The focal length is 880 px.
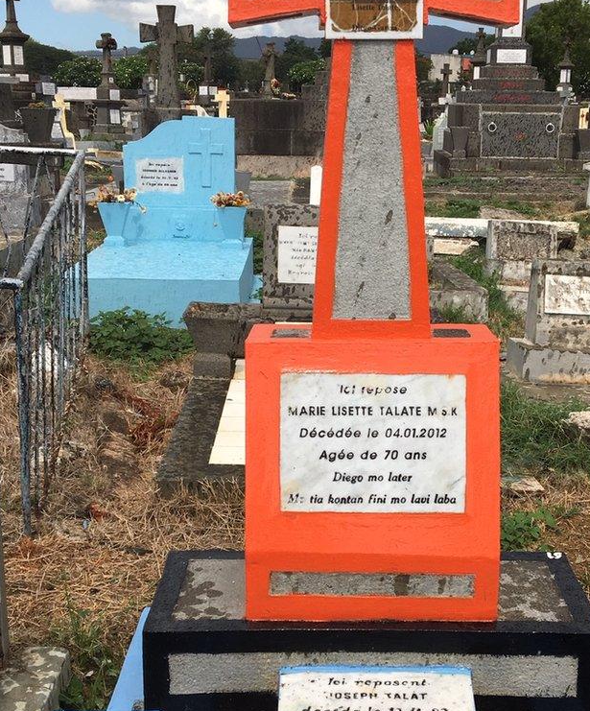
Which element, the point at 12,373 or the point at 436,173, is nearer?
the point at 12,373

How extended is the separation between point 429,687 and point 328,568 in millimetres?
438

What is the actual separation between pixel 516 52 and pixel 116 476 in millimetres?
16398

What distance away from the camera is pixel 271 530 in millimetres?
2643

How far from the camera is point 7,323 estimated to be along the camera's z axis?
6.68 meters

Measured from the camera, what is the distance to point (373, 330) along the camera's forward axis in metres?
2.67

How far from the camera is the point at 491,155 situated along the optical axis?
17052mm

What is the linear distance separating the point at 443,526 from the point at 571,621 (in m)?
0.49

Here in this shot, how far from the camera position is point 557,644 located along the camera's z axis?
2571 mm

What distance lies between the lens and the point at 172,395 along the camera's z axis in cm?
619

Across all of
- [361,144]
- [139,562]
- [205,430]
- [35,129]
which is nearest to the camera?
[361,144]

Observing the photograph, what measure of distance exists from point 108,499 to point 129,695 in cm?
189

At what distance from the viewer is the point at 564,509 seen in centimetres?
432

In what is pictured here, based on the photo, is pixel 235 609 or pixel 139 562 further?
pixel 139 562

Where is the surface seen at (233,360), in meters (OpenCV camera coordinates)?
(-0.43, 0.03, 6.29)

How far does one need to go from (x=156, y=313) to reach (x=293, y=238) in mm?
1345

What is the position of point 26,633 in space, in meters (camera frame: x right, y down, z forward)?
(-0.99, 1.03, 3.34)

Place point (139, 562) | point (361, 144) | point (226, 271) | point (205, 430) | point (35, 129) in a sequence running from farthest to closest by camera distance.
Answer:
point (35, 129), point (226, 271), point (205, 430), point (139, 562), point (361, 144)

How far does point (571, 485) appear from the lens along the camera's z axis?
4.61 metres

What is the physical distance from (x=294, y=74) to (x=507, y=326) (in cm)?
4717

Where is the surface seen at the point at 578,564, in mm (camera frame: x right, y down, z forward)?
(1247, 919, 3837)

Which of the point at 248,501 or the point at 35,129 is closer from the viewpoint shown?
the point at 248,501

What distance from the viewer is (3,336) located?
6558 millimetres
